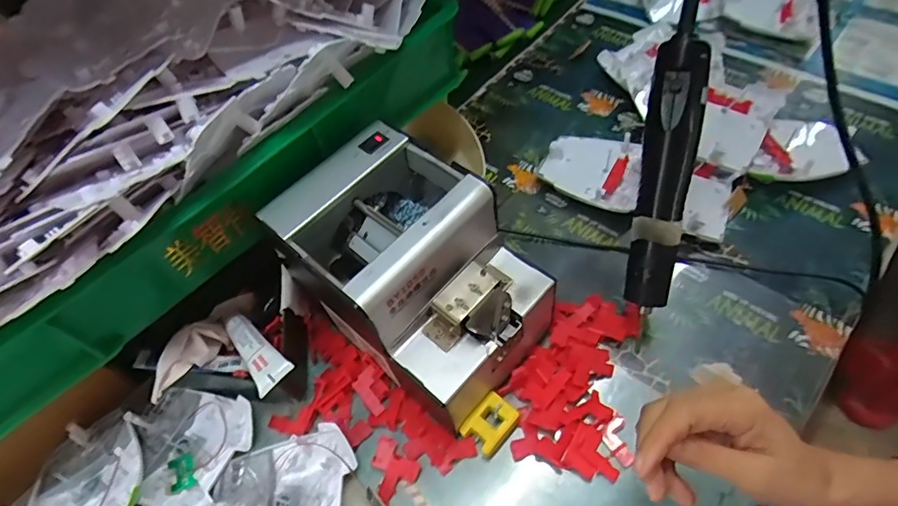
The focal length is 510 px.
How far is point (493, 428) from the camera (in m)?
0.380
